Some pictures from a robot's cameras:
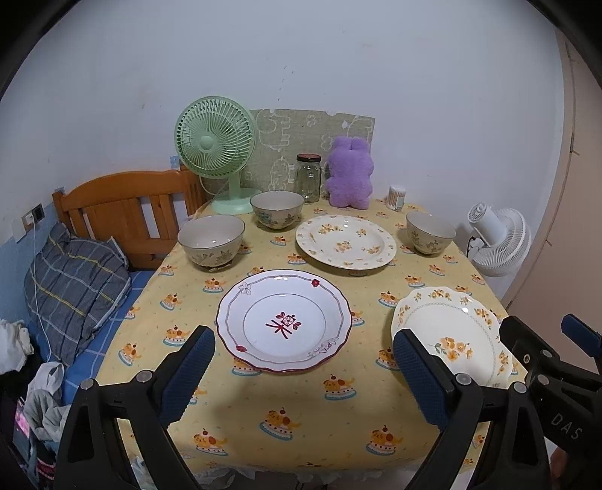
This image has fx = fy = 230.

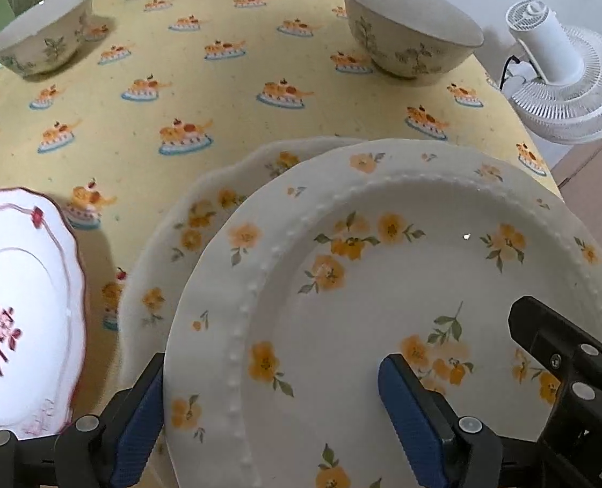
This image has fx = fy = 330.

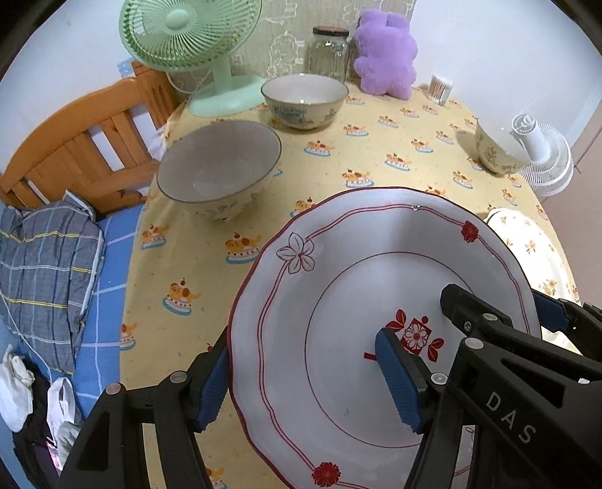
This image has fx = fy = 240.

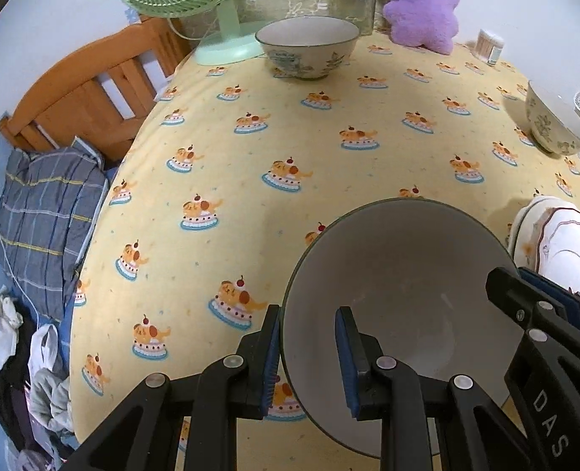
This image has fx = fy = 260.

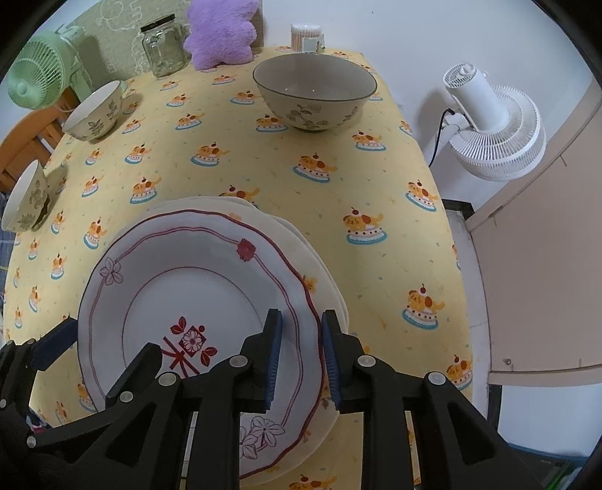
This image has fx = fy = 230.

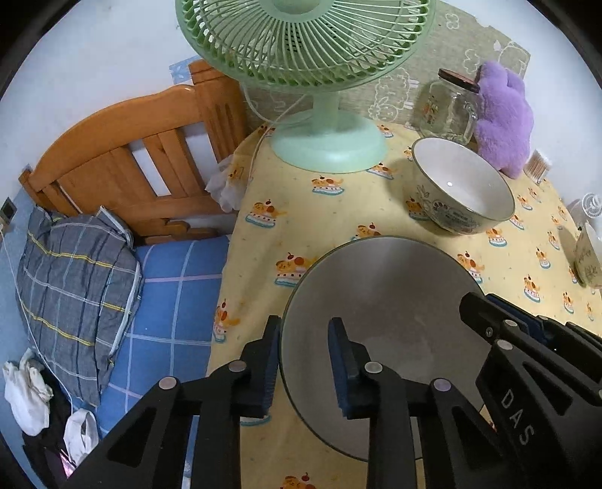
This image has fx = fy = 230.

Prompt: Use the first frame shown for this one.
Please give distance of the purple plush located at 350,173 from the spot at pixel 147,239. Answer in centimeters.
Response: approx 84.1 centimetres

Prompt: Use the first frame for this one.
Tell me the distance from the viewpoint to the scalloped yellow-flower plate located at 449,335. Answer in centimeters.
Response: That's 29.5 centimetres.

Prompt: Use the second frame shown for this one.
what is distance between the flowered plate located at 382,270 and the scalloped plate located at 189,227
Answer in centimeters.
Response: My estimate is 8.9 centimetres.

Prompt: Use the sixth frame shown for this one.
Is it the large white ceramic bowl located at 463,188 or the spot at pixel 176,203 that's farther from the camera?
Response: The spot at pixel 176,203 is further.

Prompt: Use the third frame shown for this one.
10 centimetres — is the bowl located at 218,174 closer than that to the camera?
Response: No.

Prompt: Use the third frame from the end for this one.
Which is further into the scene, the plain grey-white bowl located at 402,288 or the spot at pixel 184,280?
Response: Probably the spot at pixel 184,280.

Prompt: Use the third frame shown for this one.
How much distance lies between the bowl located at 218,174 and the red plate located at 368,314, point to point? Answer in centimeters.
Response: The distance is about 21.5 centimetres.

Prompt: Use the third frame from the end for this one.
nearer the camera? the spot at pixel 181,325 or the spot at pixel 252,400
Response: The spot at pixel 252,400 is closer.

